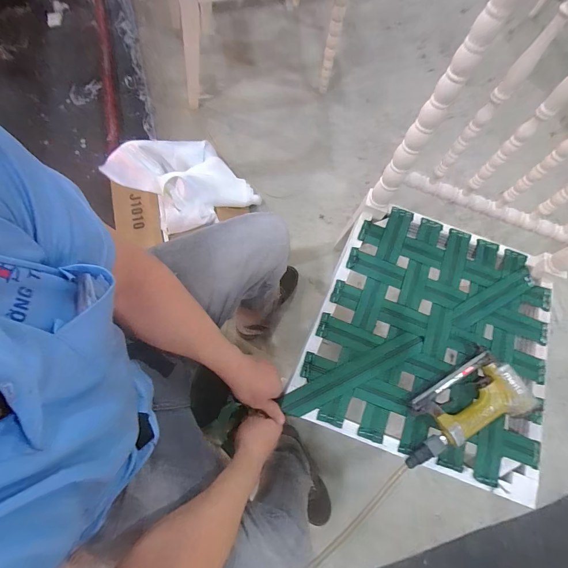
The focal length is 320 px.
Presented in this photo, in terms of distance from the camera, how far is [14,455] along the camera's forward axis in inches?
7.70

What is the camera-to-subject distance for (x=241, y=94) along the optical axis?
4.009 feet

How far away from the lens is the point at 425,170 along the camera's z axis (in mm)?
564

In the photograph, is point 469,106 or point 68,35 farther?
point 68,35

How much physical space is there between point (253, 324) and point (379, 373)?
15.48 inches

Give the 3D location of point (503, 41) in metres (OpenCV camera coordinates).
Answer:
(0.249, -0.275, 0.365)

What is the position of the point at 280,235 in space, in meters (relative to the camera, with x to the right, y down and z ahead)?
(-0.006, -0.083, 0.558)

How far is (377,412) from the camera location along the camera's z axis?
0.580 m

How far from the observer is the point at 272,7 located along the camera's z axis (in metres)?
1.298

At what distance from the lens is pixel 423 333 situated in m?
0.620

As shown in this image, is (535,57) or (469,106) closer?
(535,57)

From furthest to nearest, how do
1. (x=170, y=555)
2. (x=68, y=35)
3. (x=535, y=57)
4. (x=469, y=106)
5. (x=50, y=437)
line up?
(x=68, y=35), (x=469, y=106), (x=535, y=57), (x=170, y=555), (x=50, y=437)

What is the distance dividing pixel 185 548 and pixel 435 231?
2.169 ft

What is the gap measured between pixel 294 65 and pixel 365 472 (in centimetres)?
151.0

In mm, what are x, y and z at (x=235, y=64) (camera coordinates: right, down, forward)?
(-188, -856, 1256)

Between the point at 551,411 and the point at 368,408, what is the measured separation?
2.742 ft

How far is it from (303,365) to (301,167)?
82.8 centimetres

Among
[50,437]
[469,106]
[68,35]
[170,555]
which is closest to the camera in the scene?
[50,437]

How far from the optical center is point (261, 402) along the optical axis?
1.842 feet

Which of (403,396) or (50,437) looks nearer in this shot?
(50,437)

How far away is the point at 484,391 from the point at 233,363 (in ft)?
1.470

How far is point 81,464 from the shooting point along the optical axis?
24.7 cm

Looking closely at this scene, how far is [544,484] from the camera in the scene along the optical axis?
960 millimetres
